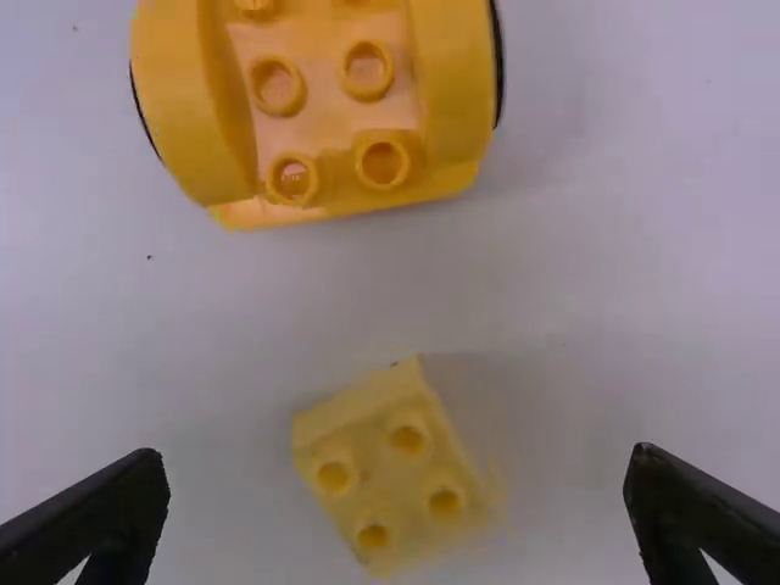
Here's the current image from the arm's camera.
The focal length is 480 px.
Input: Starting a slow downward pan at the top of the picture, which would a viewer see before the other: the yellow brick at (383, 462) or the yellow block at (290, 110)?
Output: the yellow block
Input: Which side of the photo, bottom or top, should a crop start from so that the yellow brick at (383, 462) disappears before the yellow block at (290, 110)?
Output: bottom
